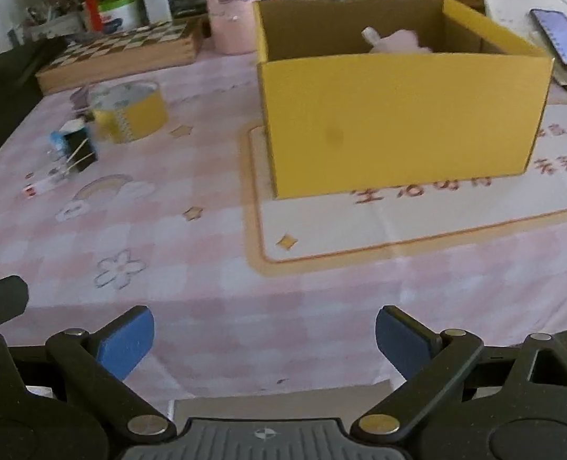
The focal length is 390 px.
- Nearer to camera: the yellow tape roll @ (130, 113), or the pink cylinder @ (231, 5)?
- the yellow tape roll
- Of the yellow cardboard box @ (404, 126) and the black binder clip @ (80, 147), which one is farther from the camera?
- the black binder clip
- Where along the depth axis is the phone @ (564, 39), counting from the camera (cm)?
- about 46.9 cm
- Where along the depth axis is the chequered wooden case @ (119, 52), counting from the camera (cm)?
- about 54.3 cm
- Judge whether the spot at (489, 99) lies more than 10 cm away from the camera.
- yes
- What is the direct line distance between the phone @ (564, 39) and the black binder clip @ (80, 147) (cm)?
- about 72.4 cm
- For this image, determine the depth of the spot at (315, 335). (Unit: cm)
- about 29.1 cm
